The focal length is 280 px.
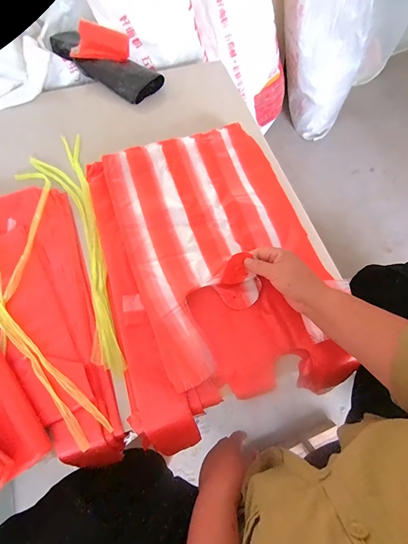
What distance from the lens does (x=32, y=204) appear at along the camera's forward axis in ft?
1.759

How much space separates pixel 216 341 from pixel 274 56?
39.52 inches

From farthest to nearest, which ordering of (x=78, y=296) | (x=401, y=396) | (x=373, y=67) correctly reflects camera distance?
(x=373, y=67) > (x=78, y=296) > (x=401, y=396)

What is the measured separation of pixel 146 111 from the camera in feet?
2.327

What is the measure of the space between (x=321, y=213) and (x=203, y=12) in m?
0.798

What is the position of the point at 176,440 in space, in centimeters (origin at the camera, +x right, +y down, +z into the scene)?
(-4.2, 25.5, 42.8)

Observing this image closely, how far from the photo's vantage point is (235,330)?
46.0 centimetres

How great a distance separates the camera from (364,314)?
1.189ft

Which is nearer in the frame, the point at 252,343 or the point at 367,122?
the point at 252,343

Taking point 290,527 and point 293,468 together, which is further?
point 293,468

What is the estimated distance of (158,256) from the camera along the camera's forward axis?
499 mm

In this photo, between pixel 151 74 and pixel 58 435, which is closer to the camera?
pixel 58 435

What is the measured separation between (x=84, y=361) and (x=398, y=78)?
182.6 centimetres

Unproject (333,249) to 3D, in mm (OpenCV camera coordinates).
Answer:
(523, -90, 1144)

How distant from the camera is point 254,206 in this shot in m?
0.549

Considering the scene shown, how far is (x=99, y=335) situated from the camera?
46.4cm

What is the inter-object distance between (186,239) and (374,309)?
0.315 metres

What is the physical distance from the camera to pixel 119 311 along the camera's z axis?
46.5cm

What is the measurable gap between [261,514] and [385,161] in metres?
1.774

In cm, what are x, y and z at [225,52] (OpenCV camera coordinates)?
(6.8, -69.0, 89.2)

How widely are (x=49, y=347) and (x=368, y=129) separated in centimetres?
178.5

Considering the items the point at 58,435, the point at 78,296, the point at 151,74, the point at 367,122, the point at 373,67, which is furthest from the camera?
the point at 367,122

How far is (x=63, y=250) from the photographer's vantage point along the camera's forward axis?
519 millimetres
